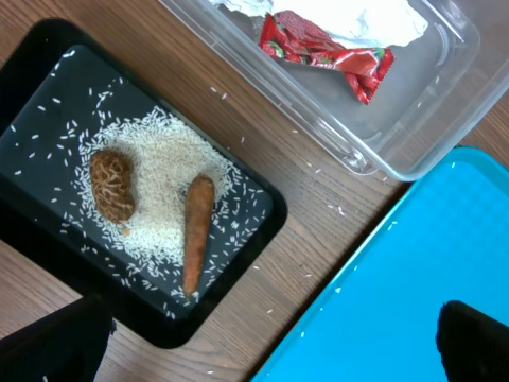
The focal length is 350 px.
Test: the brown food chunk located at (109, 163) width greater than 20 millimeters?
Yes
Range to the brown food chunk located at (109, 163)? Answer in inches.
12.2 inches
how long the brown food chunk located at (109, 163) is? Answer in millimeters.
67 millimeters
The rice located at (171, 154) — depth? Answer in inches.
13.2 inches
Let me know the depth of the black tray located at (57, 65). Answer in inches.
12.5 inches
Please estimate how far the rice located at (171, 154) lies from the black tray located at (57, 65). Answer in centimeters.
13.0 centimeters
